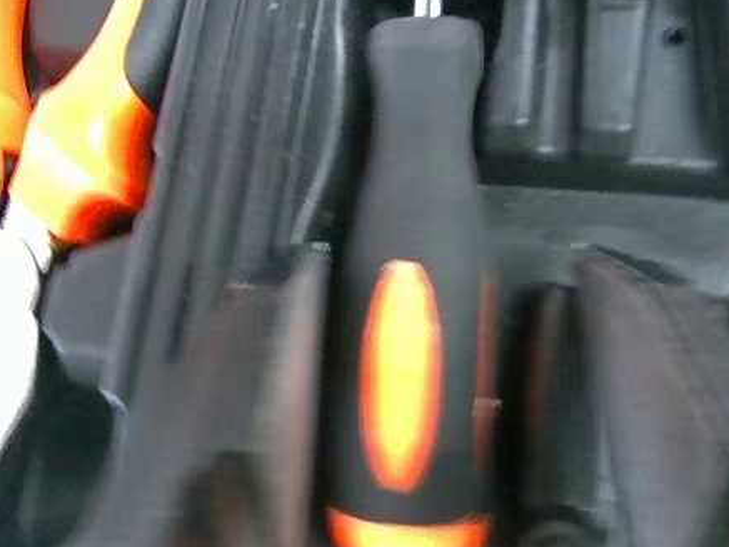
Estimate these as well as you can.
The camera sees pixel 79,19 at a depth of 0.12 meters.
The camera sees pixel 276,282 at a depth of 0.08 meters.
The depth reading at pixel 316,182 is 0.10 meters.
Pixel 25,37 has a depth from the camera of 0.12 meters.
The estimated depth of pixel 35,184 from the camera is 0.11 meters.
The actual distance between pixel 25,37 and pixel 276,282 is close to 0.08 meters.
